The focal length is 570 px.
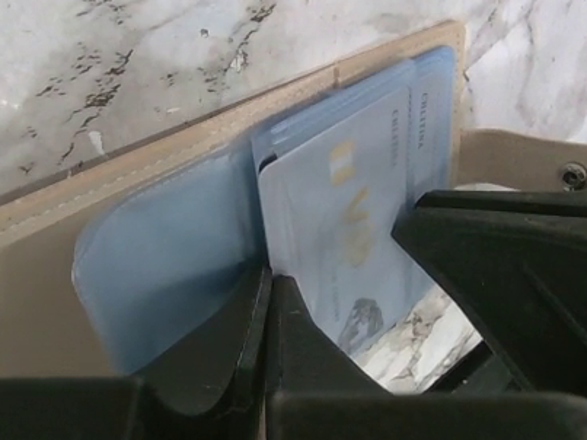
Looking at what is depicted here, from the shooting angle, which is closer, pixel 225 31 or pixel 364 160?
pixel 225 31

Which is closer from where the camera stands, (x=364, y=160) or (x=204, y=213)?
(x=204, y=213)

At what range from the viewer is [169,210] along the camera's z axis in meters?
0.123

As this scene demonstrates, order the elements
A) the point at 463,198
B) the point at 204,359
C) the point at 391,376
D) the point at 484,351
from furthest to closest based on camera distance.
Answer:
1. the point at 484,351
2. the point at 391,376
3. the point at 463,198
4. the point at 204,359

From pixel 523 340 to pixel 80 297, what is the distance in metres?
0.118

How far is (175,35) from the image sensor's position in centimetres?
11.2

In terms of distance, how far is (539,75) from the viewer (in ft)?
0.771

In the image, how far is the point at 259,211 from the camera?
142 millimetres

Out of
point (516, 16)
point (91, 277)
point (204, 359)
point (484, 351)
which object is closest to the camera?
point (204, 359)

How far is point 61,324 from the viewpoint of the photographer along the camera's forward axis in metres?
0.115

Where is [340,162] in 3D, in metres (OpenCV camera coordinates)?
(0.012, -0.015, 0.149)

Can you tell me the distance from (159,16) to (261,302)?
0.060 meters

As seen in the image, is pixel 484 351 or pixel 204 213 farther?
pixel 484 351

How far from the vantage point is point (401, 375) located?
254 millimetres

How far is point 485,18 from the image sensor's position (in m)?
0.189

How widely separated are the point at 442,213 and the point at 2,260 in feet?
0.379

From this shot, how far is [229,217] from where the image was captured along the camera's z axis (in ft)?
0.445

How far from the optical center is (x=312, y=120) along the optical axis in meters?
0.138

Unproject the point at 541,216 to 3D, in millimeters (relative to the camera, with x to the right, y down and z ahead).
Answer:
(67, -1, 154)

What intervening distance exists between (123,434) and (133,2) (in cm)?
8.8

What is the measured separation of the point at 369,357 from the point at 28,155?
0.160 m

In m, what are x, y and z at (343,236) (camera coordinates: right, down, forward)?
(0.014, 0.005, 0.160)

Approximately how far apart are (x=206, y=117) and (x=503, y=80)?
0.446 feet
